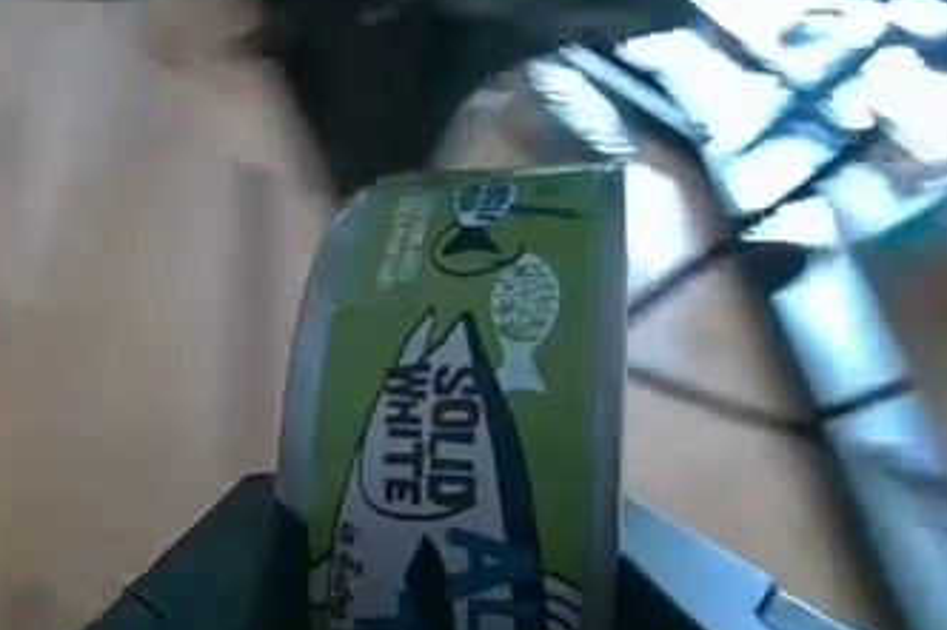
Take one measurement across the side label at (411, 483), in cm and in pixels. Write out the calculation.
Actual span ≈ 2.8 cm
Edges: (303, 477), (597, 494)
Apparent span = √((597 − 303)² + (494 − 477)²) = 294 px
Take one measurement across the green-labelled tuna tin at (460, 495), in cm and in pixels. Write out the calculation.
Actual span ≈ 3.2 cm
Edges: (277, 490), (614, 500)
Apparent span = √((614 − 277)² + (500 − 490)²) = 337 px
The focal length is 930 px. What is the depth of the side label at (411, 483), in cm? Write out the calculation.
Distance = focal length × actual span ÷ apparent span = 930 × 2.8 ÷ 294 = 8.9 cm
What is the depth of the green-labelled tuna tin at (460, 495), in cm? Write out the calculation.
Distance = focal length × actual span ÷ apparent span = 930 × 3.2 ÷ 337 = 8.8 cm
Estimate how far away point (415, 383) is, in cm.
8.9
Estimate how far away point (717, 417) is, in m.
0.538
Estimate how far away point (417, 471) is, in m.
0.087
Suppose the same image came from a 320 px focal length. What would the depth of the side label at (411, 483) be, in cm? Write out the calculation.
Distance = focal length × actual span ÷ apparent span = 320 × 2.8 ÷ 294 = 3.0 cm
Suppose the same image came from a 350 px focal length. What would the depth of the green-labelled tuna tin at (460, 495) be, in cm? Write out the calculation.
Distance = focal length × actual span ÷ apparent span = 350 × 3.2 ÷ 337 = 3.3 cm
